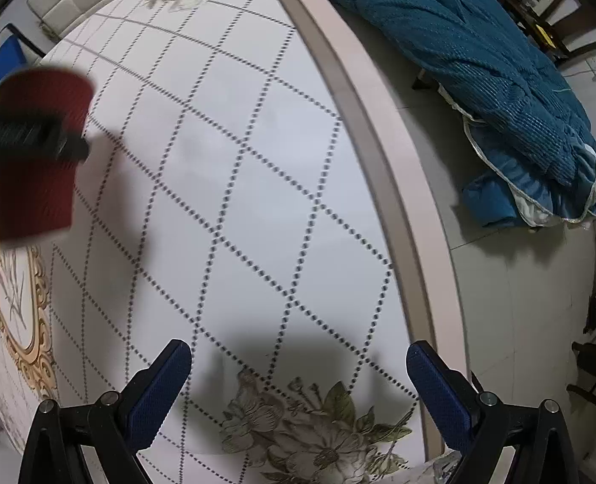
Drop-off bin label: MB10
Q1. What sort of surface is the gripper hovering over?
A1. A white, floral-patterned tabletop

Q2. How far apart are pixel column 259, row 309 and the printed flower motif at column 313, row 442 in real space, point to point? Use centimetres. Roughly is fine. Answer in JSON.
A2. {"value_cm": 13}

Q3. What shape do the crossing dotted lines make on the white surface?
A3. Diamonds

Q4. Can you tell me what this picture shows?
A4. A gripper's two dark fingers hang over a white patterned tabletop, with a blurry dark red object on the left and a bunched-up blue cloth beyond the table's edge.

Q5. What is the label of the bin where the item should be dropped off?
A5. MB10

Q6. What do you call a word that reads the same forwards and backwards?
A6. A word that reads the same in both directions is called a palindrome.

